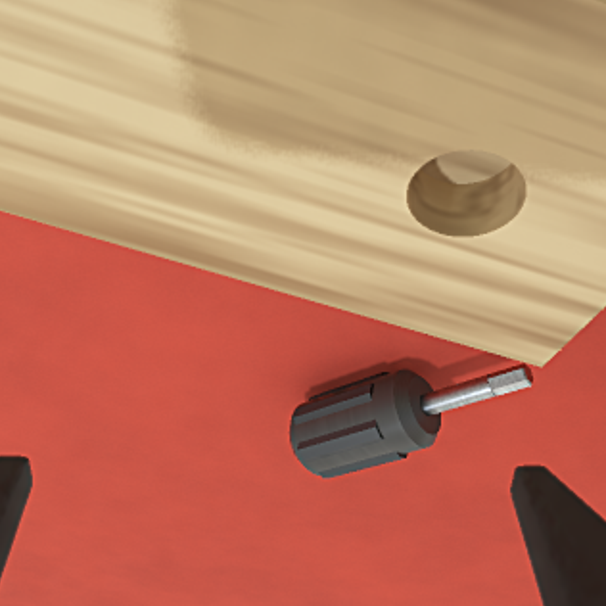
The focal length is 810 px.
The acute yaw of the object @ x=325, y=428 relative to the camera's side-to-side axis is 39°.
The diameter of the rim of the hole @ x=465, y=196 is 0.9 inches.
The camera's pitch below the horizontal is 39°.
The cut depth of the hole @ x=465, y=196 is 0.6 inches.
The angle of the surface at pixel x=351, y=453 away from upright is 82°.
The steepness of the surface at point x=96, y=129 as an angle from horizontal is 0°.
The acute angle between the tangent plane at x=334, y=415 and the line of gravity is 23°.
